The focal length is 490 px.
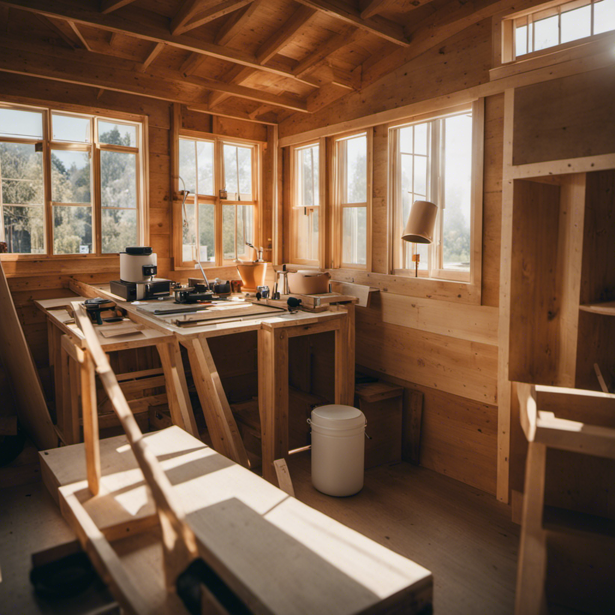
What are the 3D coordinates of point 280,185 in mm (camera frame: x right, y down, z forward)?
(-325, -1446, 5801)

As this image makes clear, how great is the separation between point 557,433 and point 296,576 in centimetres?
108

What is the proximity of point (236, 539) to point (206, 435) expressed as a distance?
3.03 meters

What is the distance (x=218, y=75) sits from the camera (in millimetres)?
4930

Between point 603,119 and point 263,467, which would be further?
point 263,467

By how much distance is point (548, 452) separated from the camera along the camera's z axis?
2.66 m

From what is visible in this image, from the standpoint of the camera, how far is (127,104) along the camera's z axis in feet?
15.8

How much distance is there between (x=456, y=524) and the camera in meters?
3.31

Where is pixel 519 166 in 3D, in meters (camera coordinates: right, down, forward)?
(1.15, -0.76, 2.64)

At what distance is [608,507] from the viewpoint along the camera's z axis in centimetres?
255

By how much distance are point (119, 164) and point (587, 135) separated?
418 centimetres

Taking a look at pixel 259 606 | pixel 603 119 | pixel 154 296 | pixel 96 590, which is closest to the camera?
pixel 259 606

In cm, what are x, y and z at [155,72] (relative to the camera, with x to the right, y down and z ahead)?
(-145, -223, 465)

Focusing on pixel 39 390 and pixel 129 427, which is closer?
pixel 129 427

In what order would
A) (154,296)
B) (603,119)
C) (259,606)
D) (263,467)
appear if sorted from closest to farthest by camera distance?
1. (259,606)
2. (603,119)
3. (263,467)
4. (154,296)

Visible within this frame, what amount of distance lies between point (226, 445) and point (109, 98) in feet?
11.8

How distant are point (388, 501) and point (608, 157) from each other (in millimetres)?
2618

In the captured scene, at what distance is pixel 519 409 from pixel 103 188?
420cm

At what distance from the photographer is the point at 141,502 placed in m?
2.14

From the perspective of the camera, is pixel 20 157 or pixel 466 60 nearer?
pixel 466 60

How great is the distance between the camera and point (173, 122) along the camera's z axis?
199 inches

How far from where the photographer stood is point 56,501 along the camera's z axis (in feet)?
8.30

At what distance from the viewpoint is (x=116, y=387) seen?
73.6 inches
